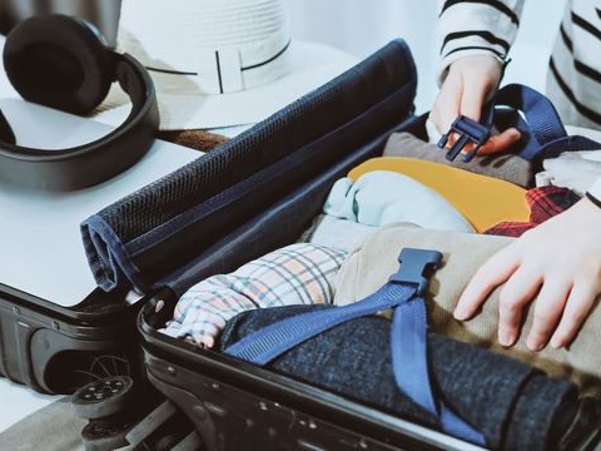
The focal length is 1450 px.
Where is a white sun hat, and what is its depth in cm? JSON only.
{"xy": [219, 46], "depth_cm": 152.0}
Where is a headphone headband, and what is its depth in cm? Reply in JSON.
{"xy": [55, 160], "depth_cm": 122.8}
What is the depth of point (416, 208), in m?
1.206
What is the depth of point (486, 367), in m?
0.970
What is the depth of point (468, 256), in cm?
105.9
